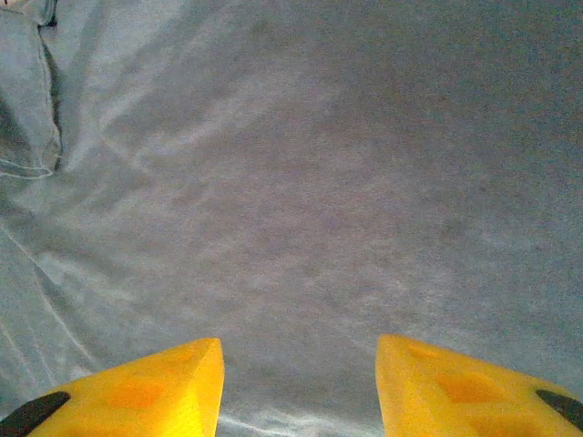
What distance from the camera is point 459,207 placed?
157 mm

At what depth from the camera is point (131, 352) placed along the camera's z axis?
27.3cm

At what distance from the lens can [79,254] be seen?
0.290 meters

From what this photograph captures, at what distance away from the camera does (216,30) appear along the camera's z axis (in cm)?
20.7

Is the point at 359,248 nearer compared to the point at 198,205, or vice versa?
the point at 359,248

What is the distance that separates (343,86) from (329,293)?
105mm

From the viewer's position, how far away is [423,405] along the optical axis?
62 millimetres

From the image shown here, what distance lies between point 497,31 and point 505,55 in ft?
0.033

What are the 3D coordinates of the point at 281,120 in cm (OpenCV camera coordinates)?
(-0.5, -5.5, 19.4)

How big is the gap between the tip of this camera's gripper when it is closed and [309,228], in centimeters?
10.4

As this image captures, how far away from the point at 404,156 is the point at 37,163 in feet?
1.002

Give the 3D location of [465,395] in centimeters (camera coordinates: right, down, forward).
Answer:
(3.5, 3.5, 7.2)

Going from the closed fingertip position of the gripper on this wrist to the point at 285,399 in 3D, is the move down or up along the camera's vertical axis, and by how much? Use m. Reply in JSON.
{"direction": "down", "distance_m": 0.069}

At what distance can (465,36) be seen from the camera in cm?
15.0

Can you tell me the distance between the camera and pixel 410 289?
0.559 ft

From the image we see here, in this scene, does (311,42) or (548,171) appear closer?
(548,171)

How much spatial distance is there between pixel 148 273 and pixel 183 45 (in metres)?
0.153

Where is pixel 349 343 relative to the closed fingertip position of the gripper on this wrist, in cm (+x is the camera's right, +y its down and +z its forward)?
(2.8, 2.9, 9.5)

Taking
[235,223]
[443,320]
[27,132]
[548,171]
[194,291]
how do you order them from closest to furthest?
1. [548,171]
2. [443,320]
3. [235,223]
4. [194,291]
5. [27,132]

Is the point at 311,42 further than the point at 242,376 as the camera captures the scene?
No

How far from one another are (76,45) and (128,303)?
7.76 inches

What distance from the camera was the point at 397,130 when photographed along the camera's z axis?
166 millimetres

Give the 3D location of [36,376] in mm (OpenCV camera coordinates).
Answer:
(-246, 149, 344)

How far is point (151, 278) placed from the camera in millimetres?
253

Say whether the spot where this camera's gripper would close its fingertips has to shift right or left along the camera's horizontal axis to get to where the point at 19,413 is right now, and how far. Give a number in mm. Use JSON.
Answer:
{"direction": "left", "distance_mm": 47}

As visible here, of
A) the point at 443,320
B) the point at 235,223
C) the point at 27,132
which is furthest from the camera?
the point at 27,132

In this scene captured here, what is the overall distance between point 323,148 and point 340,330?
0.095 m
